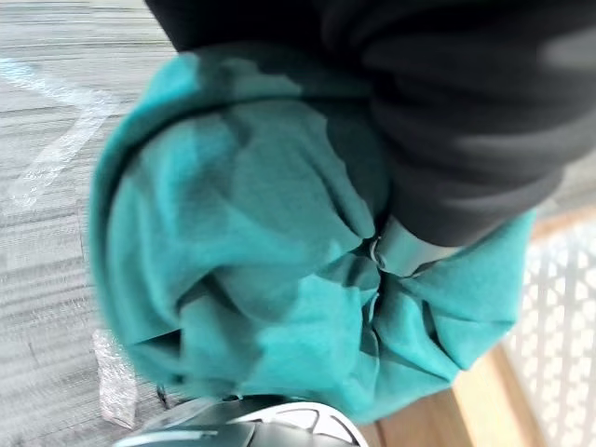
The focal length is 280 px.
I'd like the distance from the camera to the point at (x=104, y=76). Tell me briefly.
I'd estimate 69.3 cm.
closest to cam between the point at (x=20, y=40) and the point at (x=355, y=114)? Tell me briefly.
It looks like the point at (x=355, y=114) is nearer.
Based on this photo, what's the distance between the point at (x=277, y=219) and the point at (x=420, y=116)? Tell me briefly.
Close to 4.1 cm.
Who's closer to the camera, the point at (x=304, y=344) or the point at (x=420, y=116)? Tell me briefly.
The point at (x=420, y=116), I think.
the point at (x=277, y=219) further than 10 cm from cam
no
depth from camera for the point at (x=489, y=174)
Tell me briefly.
Depth: 6.4 cm.
